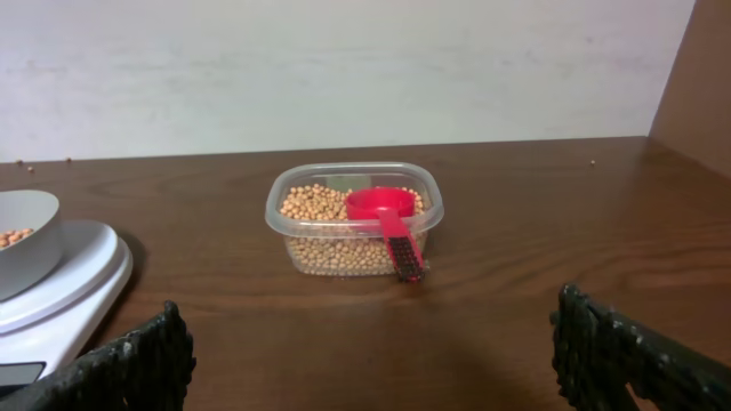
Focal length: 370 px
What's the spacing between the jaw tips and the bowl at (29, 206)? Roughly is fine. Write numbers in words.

three hundred eighty-nine millimetres

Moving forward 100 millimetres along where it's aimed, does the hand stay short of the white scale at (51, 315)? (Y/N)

Y

